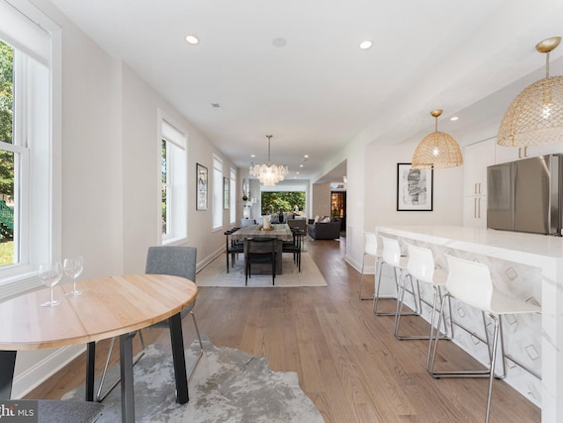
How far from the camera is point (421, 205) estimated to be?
4.88m

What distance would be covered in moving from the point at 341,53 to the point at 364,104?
1.33m

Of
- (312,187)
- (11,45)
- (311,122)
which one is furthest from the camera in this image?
(312,187)

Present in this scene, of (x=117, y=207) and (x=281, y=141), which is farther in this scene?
(x=281, y=141)

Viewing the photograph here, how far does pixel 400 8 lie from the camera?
73.8 inches

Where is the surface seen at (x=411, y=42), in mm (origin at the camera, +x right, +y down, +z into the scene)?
(1111, -1447, 2253)

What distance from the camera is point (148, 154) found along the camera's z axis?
10.6 ft

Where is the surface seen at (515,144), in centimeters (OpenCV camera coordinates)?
(178, -51, 199)

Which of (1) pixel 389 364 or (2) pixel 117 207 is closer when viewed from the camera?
(1) pixel 389 364

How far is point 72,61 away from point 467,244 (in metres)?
3.32

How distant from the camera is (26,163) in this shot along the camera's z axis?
6.26ft

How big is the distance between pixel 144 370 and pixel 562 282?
260 cm

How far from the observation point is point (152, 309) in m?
1.19

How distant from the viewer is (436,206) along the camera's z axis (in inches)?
193

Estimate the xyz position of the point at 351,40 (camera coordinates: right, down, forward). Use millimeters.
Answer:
(600, -1457, 2251)

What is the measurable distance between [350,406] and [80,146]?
9.22 feet

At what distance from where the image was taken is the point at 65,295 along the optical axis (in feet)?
4.58

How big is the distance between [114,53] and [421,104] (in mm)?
3145

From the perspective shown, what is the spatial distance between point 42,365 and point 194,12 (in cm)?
275

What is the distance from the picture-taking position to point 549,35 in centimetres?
164

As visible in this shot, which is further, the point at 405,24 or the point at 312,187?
the point at 312,187

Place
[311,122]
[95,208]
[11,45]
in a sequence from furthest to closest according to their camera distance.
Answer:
[311,122] > [95,208] > [11,45]

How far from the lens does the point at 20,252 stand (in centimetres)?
190
